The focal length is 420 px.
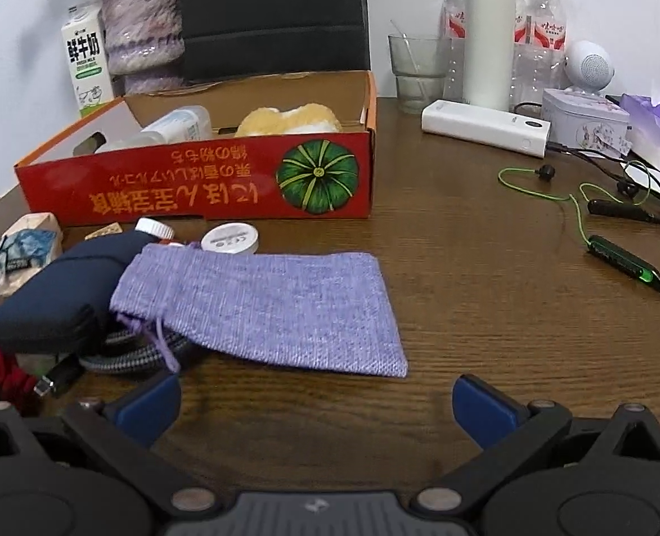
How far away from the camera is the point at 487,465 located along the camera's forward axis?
6.4cm

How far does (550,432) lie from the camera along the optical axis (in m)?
0.073

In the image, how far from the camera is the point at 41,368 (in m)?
0.191

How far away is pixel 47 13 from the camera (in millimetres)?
563

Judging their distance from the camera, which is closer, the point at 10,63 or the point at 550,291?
the point at 550,291

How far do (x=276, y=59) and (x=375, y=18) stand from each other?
6.99 inches

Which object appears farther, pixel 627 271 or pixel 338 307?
pixel 627 271

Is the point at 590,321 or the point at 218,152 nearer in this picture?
the point at 590,321

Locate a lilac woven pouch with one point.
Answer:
[270,302]

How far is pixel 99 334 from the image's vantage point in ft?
0.584

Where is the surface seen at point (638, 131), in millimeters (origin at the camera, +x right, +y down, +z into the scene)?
(391, -175, 403)

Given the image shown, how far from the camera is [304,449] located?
16.8 centimetres

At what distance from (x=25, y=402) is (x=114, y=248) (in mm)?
110

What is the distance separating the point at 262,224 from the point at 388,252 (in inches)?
3.93

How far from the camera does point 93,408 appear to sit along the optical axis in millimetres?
81

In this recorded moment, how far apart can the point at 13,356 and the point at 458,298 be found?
10.37 inches

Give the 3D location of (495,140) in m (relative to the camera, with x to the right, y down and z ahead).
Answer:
(0.184, -0.141, 0.424)

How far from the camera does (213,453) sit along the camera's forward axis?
0.166 metres
